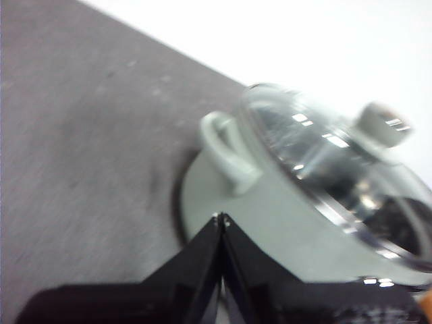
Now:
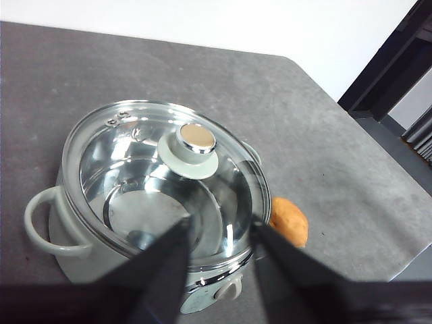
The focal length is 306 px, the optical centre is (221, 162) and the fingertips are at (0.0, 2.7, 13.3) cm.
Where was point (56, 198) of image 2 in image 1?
[229, 125]
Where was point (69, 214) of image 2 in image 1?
[243, 139]
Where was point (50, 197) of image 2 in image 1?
[223, 123]
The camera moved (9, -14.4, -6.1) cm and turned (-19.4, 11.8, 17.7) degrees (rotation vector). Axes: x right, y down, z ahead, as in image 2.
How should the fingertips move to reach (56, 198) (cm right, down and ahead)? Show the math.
In image 1: (229, 125)
Lens distortion: small
Corrected for the turn = (229, 125) rotated by (19.4, -11.8, -17.7) degrees = (132, 20)
Disparity in y = 20 − 198 = -178 px
Pixels from centre = 20 − 162 = -142 px
Depth = (focal length × move down − pixels from centre × move ahead) ÷ disparity = (306 × (-14.4) − (-142) × (-6.1)) ÷ (-178) = (-4406.4 − 866.2) ÷ (-178) = -5272.6 ÷ (-178) = 29.6 cm
Right of the camera = (x − centre x) × depth ÷ focal length = (56 − 221) × 29.6 ÷ 306 = -16.0 cm
Down from the camera = (y − centre y) × depth ÷ focal length = (198 − 162) × 29.6 ÷ 306 = 3.5 cm
Offset = (right, down, depth) − fingertips = (-16.0, 3.5, 29.6) − (0.0, 2.7, 13.3) = (-16.0, 0.8, 16.3) cm
Between the fingers? no
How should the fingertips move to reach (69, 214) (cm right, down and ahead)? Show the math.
In image 1: (243, 139)
Lens distortion: small
Corrected for the turn = (243, 139) rotated by (19.4, -11.8, -17.7) degrees = (153, 32)
Disparity in y = 32 − 214 = -182 px
Pixels from centre = 32 − 162 = -130 px
Depth = (focal length × move down − pixels from centre × move ahead) ÷ disparity = (306 × (-14.4) − (-130) × (-6.1)) ÷ (-182) = (-4406.4 − 793) ÷ (-182) = -5199.4 ÷ (-182) = 28.6 cm
Right of the camera ≈ -14.0 cm
Down from the camera ≈ 4.9 cm
Offset = (right, down, depth) − fingertips = (-14.0, 4.9, 28.6) − (0.0, 2.7, 13.3) = (-14.0, 2.2, 15.3) cm
Between the fingers? no
